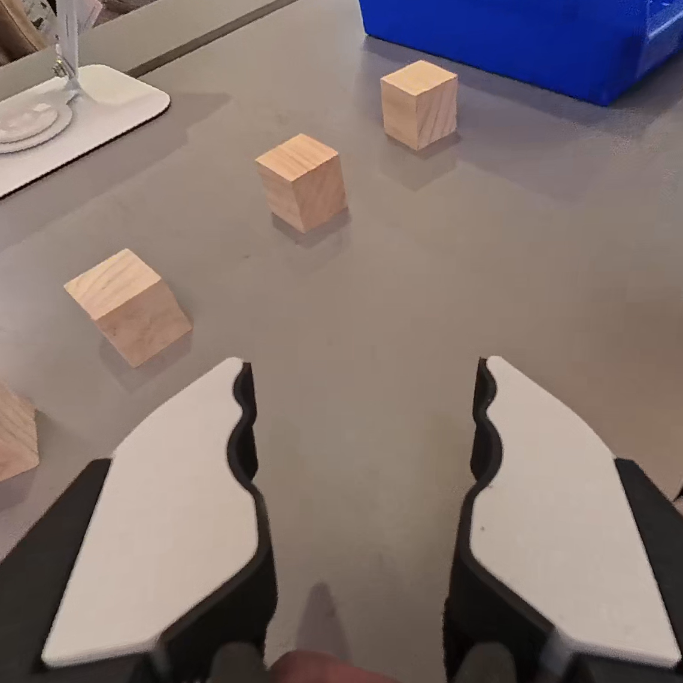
Would you say the surface at (241, 547) or the surface at (583, 240) is farther from the camera? Tell me briefly.
The surface at (583, 240) lies farther out.
Need the farther of the surface at (610, 292) and the surface at (9, 160) from the camera. Tell me briefly.
That's the surface at (9, 160).
what depth is the surface at (591, 585) at
Tell me briefly.
Around 6.2 cm.
Find the distance between the surface at (640, 20) and the camera. Tell me briefly.
The depth is 32.0 cm.
